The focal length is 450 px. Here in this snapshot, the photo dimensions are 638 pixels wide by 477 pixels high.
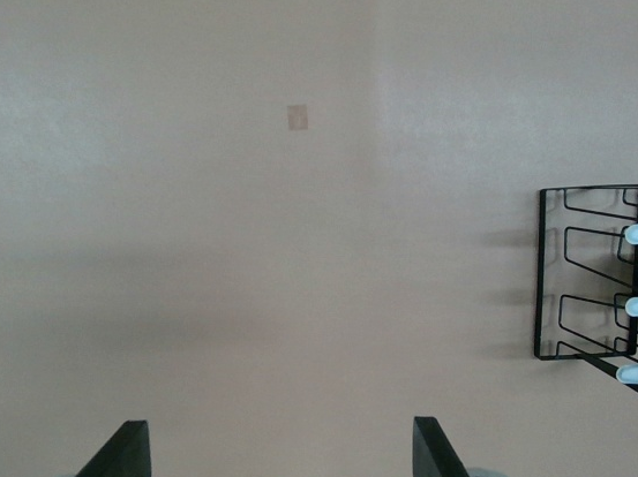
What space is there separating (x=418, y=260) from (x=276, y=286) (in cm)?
18.5

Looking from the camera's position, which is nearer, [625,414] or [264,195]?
[264,195]

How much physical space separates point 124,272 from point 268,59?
0.319 meters

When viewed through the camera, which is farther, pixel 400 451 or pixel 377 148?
pixel 400 451

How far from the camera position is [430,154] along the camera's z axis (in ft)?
1.832

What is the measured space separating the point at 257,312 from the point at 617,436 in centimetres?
52.8

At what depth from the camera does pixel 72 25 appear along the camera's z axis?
52.7 centimetres

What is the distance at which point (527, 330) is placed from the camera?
1.936 ft

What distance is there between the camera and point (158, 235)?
1.836 ft

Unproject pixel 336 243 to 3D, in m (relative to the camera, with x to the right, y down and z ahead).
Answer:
(0.022, 0.007, 0.568)

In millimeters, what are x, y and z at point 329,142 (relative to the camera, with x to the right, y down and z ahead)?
(13, -117, 552)

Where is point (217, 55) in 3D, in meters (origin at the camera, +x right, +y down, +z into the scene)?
(-0.120, -0.217, 0.536)

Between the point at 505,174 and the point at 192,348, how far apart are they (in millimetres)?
459

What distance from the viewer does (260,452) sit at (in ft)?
1.968

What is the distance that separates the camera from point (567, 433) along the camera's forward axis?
0.610 meters

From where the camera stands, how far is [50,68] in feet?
1.744

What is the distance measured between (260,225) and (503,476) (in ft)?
1.601

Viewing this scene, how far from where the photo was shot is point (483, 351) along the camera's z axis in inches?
23.31

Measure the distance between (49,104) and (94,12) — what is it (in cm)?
12.1

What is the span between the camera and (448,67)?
54.6cm
